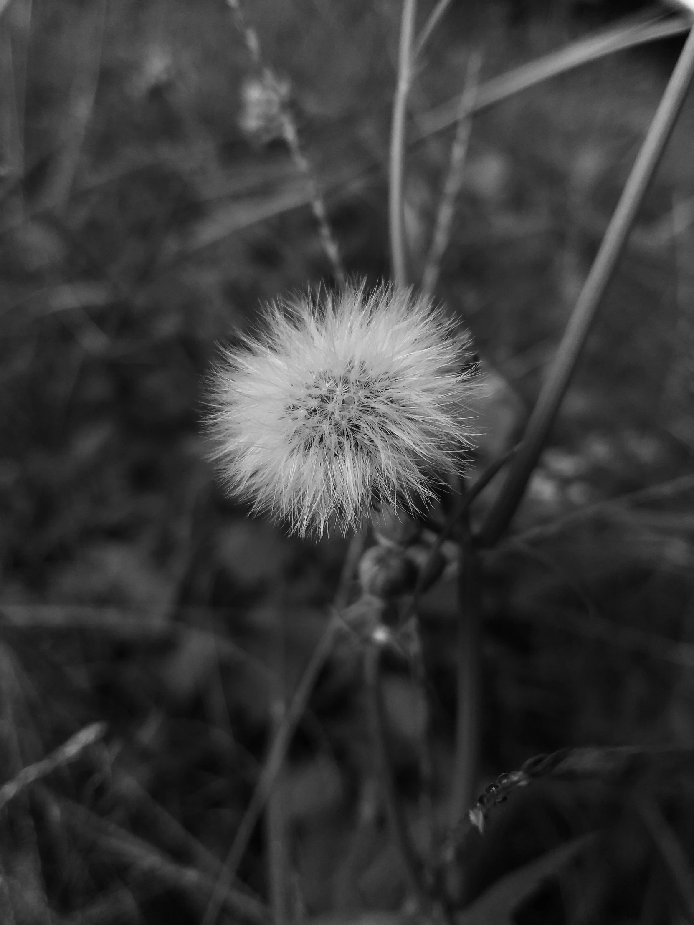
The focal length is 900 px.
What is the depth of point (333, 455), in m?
0.089
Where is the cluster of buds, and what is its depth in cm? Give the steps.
Location: (393, 572)
Edge pixels: (367, 636), (414, 518)
Apparent size = sqrt((414 - 367)^2 + (636 - 518)^2) = 127 px
Actual size: about 1.4 cm
Distance = focal length * actual size / apparent size = 900 * 1.4 / 127 = 9.9 cm
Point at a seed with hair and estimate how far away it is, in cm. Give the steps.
Location: (343, 407)
Edge pixels: (219, 464), (467, 350)
Apparent size = sqrt((467 - 219)^2 + (464 - 350)^2) = 273 px
Actual size: about 2.8 cm
Distance = focal length * actual size / apparent size = 900 * 2.8 / 273 = 9.2 cm
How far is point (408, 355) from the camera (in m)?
0.092
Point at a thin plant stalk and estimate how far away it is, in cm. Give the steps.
Location: (465, 678)
Edge pixels: (457, 822), (465, 511)
Apparent size = sqrt((465 - 457)^2 + (822 - 511)^2) = 311 px
Actual size: about 3.7 cm
Distance = focal length * actual size / apparent size = 900 * 3.7 / 311 = 10.7 cm
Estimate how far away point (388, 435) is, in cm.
8.9
